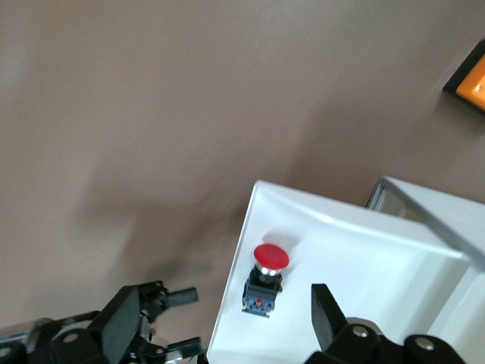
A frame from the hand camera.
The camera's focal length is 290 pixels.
Prompt: the button located at (265, 279) how wide
Response: 1.5 inches

Prompt: If you measured straight from the drawer located at (364, 258) to the button located at (265, 279) with a ruler, what would you get?
Response: 4.5 inches

Prompt: what is distance of the drawer located at (364, 258) to the camera
Response: 12.8 inches

